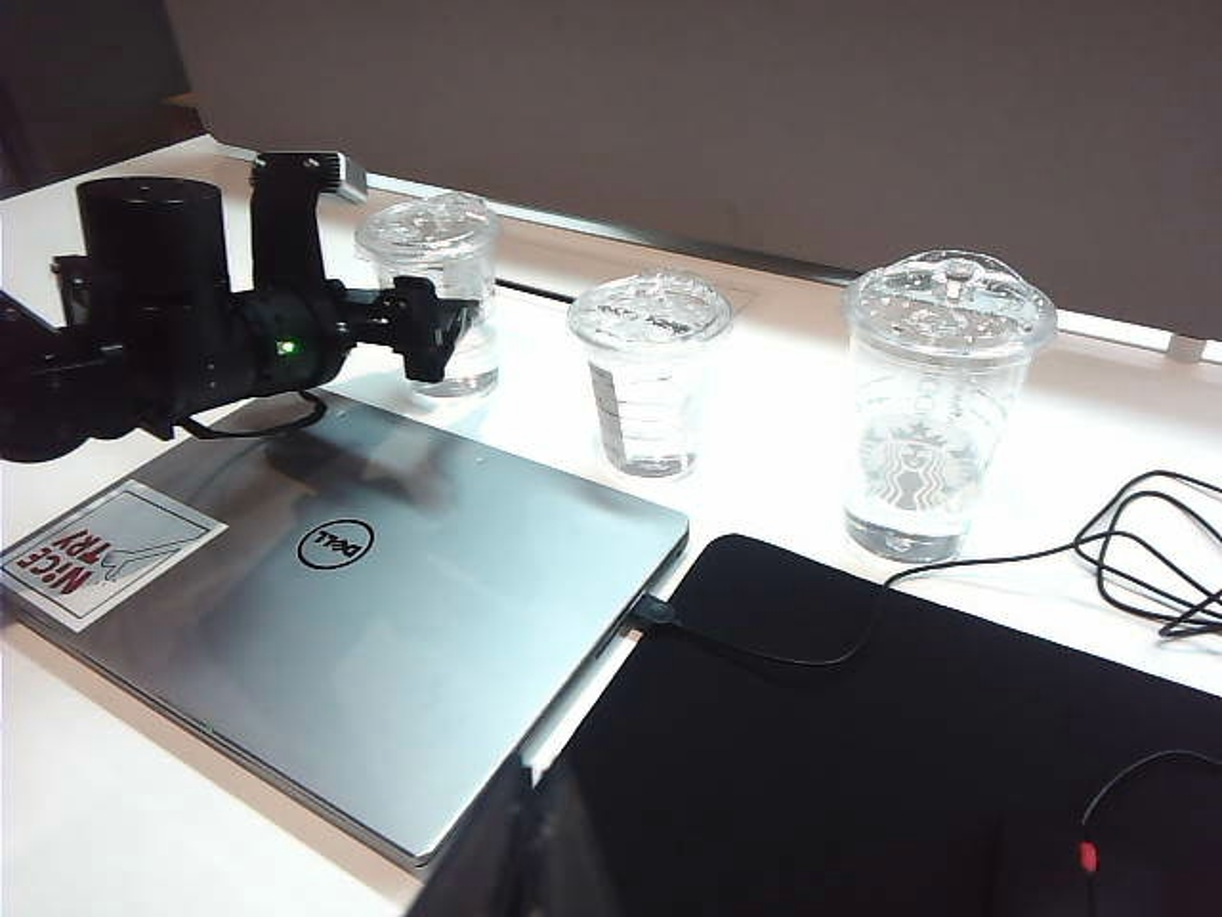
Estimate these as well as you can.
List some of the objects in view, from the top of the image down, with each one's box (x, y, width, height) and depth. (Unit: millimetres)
clear plastic cup: [355, 193, 143, 204], 559 mm
clear plastic cup: [844, 250, 212, 314], 388 mm
clear plastic cup: [567, 271, 166, 207], 478 mm
silver Dell laptop: [0, 395, 687, 470], 434 mm
black desk mat: [418, 537, 804, 380], 368 mm

